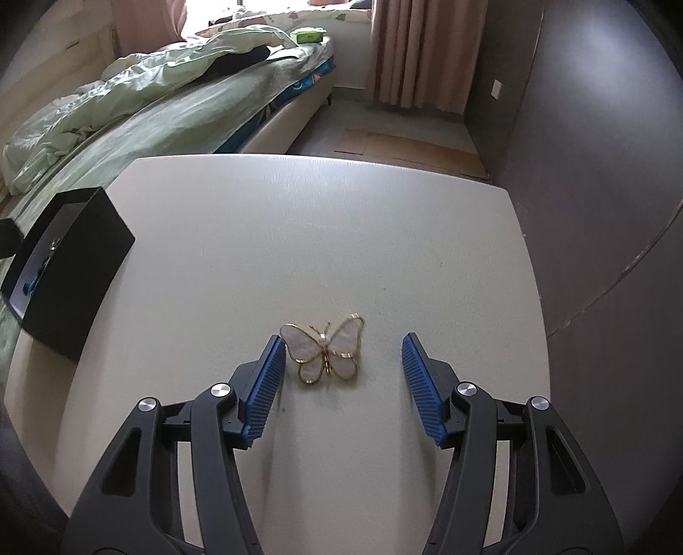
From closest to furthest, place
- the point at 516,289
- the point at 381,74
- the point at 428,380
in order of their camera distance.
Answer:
the point at 428,380, the point at 516,289, the point at 381,74

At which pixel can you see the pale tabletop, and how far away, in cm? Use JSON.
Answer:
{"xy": [341, 238], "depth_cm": 16.5}

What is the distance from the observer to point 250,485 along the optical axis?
8.3cm

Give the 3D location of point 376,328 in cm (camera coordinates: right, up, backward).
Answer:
(1.7, -2.8, -13.0)

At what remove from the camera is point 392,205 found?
0.182 meters

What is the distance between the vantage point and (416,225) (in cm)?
17.1

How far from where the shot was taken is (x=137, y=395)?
10.1 cm

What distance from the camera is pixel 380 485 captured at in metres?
0.085

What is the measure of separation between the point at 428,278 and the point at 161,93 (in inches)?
29.25

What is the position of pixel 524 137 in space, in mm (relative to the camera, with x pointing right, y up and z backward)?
(625, 465, -647)

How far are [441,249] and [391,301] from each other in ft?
0.172

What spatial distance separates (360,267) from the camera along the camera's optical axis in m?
0.152

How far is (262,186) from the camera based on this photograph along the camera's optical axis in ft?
0.645

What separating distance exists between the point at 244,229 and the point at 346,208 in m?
0.073

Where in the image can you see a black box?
(72, 273)

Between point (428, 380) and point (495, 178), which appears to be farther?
point (495, 178)

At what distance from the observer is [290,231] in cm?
16.9

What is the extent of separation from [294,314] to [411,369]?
2.59 inches

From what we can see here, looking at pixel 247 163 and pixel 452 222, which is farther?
pixel 247 163

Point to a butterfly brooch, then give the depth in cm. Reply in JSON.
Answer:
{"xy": [324, 353], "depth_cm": 12.2}
